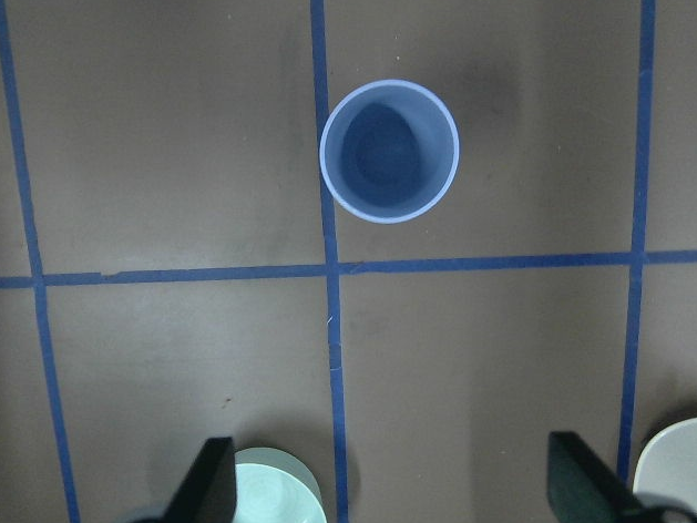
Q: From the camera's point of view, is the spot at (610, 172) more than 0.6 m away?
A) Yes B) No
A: B
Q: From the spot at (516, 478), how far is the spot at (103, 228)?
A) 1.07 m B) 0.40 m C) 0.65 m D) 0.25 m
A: B
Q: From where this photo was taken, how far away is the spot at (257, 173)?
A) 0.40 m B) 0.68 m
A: A
